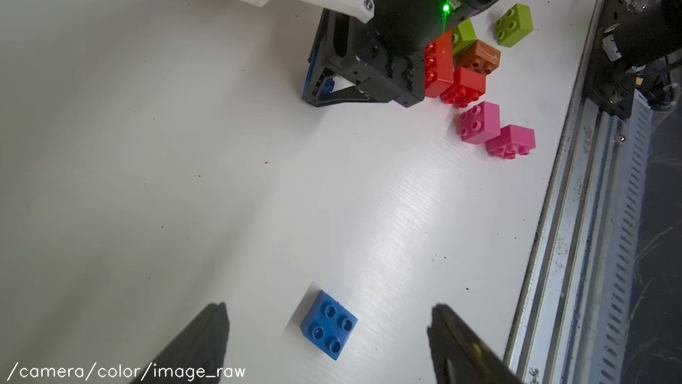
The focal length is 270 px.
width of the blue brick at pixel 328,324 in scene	3.6cm.
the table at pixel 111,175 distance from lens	20.5cm.
